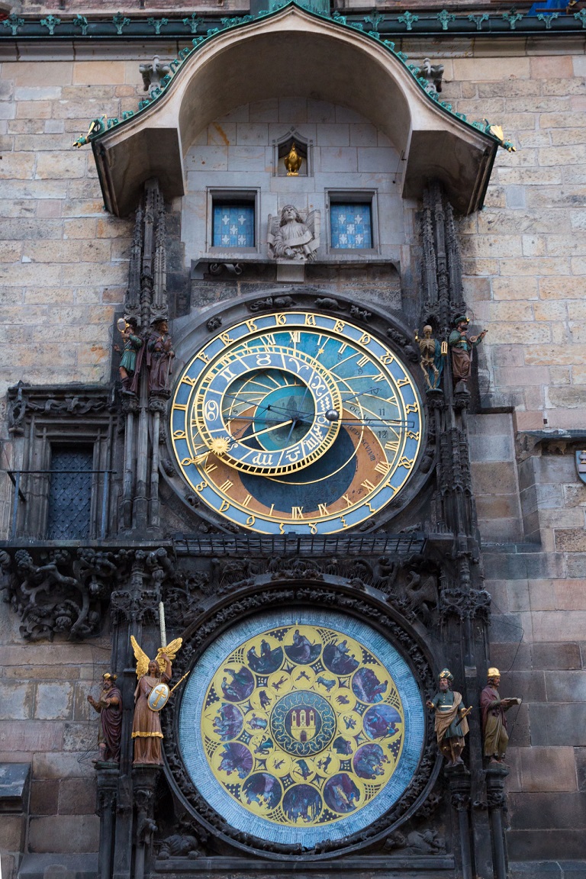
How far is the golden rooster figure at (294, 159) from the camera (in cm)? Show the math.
Edges: (292, 144), (297, 176)
True size ≈ 27.8 cm
Apparent size = sqrt((297 - 292)^2 + (176 - 144)^2) = 32 px
Focal length ≈ 1520 px
Depth = focal length * true size / apparent size = 1520 * 27.8 / 32 = 1320.5 cm
